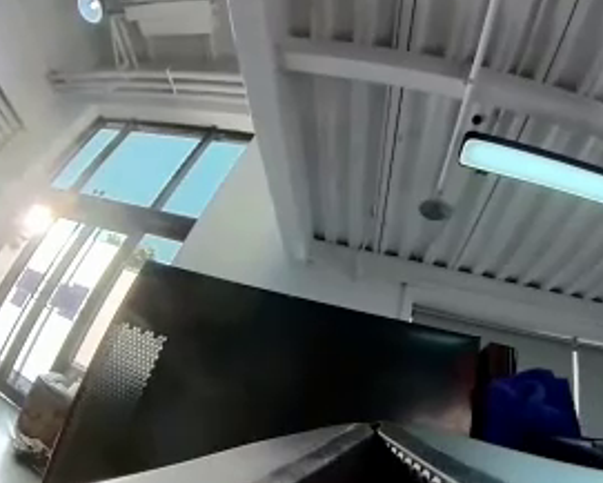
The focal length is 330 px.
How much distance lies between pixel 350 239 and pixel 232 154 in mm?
2695

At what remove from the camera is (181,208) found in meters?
4.55

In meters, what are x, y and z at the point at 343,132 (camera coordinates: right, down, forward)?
(0.274, -0.755, 2.271)

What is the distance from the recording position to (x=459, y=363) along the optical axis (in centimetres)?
25.9

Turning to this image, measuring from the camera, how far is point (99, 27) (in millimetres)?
5396

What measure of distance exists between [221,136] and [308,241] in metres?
2.99

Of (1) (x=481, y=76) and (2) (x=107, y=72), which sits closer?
(1) (x=481, y=76)

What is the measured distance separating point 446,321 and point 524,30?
8.735 ft

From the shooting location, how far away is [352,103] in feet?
6.76

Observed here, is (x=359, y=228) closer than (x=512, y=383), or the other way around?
(x=512, y=383)

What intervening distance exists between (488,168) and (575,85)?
2.277 feet

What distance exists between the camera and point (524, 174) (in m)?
1.55

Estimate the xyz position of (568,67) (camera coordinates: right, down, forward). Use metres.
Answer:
(1.343, -0.954, 1.319)

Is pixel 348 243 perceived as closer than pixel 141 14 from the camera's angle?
Yes

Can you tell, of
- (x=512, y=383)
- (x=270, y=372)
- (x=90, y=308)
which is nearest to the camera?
(x=512, y=383)

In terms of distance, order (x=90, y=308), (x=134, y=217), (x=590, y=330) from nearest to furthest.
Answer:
1. (x=590, y=330)
2. (x=90, y=308)
3. (x=134, y=217)

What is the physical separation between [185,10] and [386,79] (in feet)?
14.55

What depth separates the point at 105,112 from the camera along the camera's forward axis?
6055mm

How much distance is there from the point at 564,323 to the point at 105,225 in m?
5.72

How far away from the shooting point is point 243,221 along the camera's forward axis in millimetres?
3741

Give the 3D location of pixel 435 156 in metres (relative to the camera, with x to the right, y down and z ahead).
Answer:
(0.888, -0.590, 2.139)

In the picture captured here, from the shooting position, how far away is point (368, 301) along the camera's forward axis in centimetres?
311.1

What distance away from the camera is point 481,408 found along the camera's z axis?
23.2 centimetres
